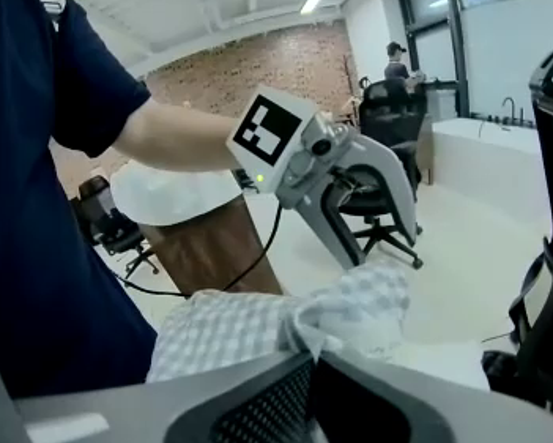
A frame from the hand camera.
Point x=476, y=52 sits 1.7 meters from the camera.
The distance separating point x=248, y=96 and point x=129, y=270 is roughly 3.3 meters.
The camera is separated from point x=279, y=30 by 3.6 meters.
